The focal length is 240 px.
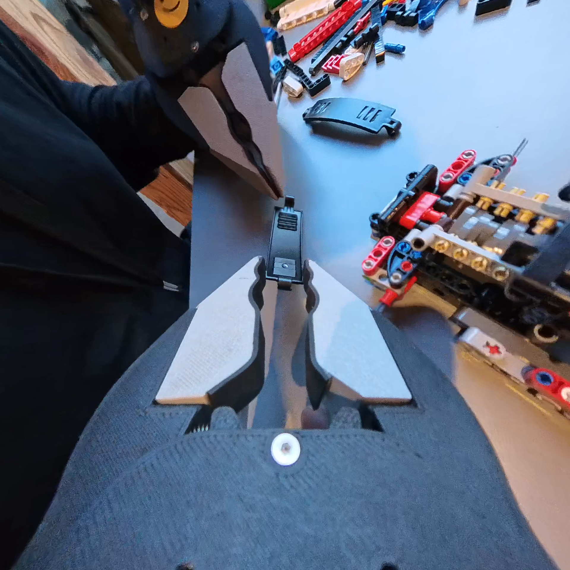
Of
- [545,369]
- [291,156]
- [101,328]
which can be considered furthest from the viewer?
[291,156]

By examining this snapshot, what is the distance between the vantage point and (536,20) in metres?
0.17

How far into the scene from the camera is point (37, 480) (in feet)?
0.46

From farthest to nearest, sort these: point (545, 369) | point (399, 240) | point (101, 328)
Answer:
point (101, 328) > point (399, 240) > point (545, 369)

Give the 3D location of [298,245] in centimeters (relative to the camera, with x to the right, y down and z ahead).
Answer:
(1.0, -2.8, 16.5)

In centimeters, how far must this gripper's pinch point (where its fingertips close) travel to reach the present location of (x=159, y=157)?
28.1

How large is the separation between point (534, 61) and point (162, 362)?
28.4 centimetres

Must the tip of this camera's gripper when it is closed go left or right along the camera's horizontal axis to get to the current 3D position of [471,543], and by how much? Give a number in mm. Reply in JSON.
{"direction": "right", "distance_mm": 31}

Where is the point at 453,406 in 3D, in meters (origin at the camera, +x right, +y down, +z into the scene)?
(0.044, 0.032, 0.062)

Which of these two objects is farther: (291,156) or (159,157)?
(159,157)

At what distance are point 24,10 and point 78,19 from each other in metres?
0.37

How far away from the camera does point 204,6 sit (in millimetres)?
160

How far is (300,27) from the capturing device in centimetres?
32.2

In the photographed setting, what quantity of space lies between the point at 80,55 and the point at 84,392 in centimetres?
97.4

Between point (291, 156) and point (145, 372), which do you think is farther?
point (291, 156)

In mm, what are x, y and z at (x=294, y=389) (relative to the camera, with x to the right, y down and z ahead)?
(6, 66, 151)

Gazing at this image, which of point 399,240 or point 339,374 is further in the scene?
point 399,240

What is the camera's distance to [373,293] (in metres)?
0.15

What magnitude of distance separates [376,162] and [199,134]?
0.14m

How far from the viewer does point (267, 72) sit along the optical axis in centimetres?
16.6

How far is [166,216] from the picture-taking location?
1.52 metres

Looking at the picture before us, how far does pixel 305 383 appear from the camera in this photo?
150 millimetres

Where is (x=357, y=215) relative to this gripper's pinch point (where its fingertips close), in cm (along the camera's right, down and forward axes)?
(5.5, -3.8, 2.6)

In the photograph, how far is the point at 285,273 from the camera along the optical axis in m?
0.15

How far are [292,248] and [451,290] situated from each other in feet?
0.30

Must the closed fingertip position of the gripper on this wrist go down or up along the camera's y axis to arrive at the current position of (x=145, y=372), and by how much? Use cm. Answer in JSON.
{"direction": "down", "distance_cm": 3.9}
